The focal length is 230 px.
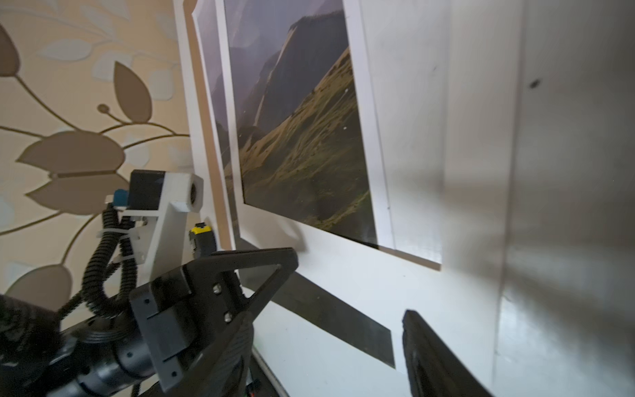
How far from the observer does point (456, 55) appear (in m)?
0.10

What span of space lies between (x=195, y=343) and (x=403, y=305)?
0.14 metres

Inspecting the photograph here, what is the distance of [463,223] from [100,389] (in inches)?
9.80

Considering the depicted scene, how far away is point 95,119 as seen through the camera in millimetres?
466

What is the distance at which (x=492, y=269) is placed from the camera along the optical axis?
0.10 m

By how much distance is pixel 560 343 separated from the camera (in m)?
0.09

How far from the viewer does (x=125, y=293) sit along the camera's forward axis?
0.18m

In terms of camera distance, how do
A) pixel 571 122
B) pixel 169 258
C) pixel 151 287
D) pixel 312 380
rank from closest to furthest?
pixel 571 122 < pixel 151 287 < pixel 169 258 < pixel 312 380

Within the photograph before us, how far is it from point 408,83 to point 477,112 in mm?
37

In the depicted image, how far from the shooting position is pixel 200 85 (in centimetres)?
38.6

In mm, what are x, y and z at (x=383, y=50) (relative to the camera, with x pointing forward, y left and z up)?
(126, -37, 78)

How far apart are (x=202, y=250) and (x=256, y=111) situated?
0.31m

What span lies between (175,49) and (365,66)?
58.2 centimetres

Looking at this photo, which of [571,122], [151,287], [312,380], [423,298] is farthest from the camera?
[312,380]

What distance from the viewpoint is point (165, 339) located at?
0.15m

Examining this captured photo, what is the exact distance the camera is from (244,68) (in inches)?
10.04

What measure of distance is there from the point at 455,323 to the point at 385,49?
0.14m

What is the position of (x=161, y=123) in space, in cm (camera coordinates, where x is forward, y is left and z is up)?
(53.4, 35.4, 16.1)

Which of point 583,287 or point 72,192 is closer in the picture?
point 583,287

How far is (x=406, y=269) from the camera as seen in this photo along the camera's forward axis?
13.4 cm

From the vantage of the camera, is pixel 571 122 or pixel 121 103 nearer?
pixel 571 122

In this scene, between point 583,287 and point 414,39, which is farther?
point 414,39

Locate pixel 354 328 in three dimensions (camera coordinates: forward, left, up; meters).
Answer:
(0.178, -0.029, -0.094)
